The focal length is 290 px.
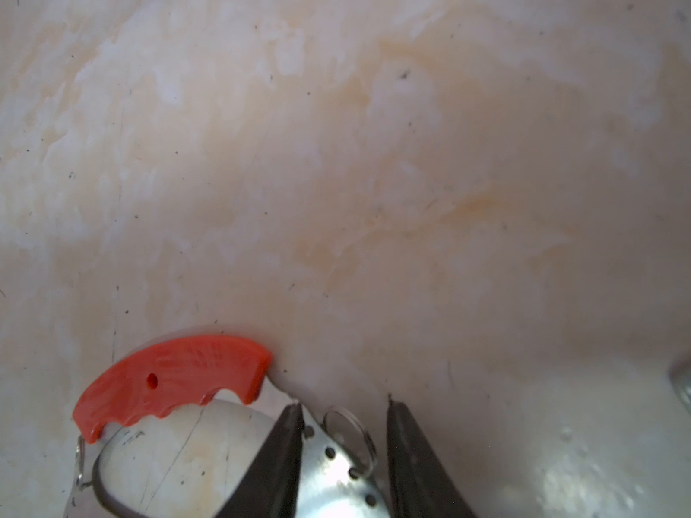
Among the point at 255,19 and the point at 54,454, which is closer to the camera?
the point at 255,19

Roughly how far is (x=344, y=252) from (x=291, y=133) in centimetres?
5.0

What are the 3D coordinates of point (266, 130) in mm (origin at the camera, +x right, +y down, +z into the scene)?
(-32, -49, 118)

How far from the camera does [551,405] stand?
3.26 inches

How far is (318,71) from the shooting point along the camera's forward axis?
0.365 feet

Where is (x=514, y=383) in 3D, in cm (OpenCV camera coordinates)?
(5.0, 3.4, 8.6)

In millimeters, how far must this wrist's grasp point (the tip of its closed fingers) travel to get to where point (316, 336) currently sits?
28

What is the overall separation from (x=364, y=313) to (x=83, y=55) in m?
0.206

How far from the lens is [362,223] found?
0.339ft

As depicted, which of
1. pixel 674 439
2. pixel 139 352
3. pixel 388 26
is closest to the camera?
pixel 674 439

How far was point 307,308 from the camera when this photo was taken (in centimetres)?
10.9

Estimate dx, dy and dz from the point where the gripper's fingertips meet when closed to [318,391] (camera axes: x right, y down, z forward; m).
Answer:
(-0.008, -0.005, 0.012)

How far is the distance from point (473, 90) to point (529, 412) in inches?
3.66

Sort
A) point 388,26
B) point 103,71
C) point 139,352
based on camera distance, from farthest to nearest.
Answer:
point 103,71 → point 139,352 → point 388,26

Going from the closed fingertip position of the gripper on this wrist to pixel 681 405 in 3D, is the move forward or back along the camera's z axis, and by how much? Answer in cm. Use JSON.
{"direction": "back", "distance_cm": 2.1}

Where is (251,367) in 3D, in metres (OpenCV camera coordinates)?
(-0.036, 0.039, 0.113)

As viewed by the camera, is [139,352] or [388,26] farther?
[139,352]

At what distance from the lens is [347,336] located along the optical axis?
4.08 inches

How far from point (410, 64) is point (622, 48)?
2.29 inches

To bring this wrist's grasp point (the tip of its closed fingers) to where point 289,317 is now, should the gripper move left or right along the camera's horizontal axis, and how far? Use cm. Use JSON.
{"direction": "left", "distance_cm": 2.0}

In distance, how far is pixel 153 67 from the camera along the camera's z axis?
0.142 metres

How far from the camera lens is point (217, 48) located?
12.9 cm

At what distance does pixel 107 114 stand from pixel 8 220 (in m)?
0.102

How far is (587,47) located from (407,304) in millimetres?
87

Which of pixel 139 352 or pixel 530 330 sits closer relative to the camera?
pixel 530 330

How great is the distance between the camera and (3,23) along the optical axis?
0.191 m

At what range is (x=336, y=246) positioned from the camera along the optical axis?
106 millimetres
